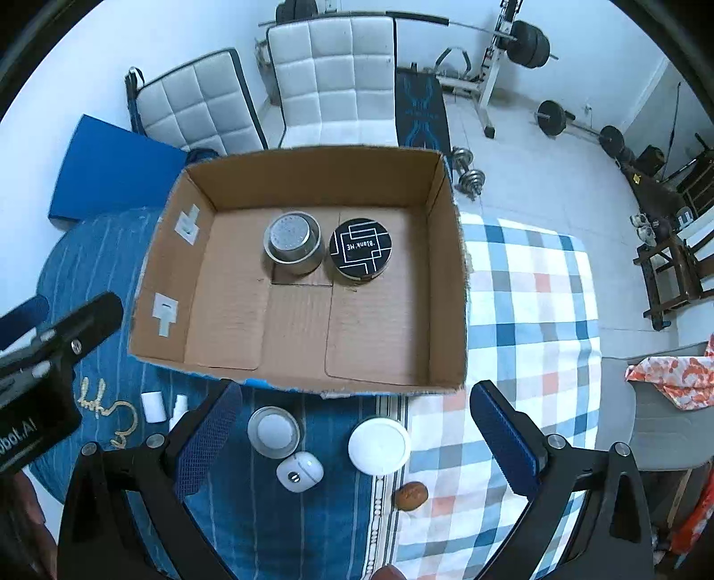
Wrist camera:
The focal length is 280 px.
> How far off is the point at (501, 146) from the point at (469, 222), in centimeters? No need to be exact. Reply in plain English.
My estimate is 146 cm.
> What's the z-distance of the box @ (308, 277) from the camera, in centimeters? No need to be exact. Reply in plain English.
It's roughly 34 cm from the lens.
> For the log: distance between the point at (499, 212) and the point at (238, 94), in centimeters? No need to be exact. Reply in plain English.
About 120 cm.
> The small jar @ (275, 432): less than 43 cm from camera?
Yes.
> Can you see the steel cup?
Yes.
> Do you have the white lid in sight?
Yes.
